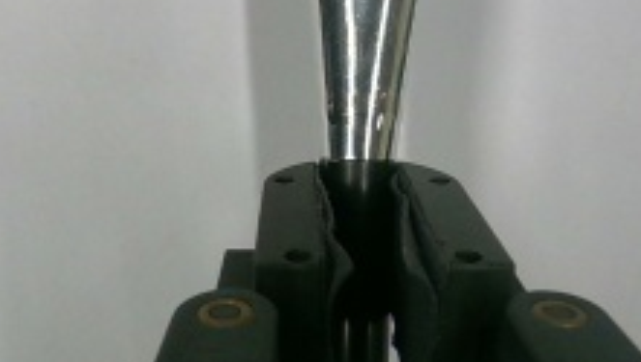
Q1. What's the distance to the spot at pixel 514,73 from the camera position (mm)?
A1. ~139 mm

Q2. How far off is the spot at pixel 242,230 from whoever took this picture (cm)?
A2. ~13.9 cm

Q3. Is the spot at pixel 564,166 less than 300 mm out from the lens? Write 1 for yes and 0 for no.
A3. 1

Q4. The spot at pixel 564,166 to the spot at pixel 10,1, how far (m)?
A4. ~0.127 m

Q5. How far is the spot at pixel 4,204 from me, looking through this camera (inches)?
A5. ~5.6 in

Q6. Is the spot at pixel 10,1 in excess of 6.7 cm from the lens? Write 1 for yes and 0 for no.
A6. 1

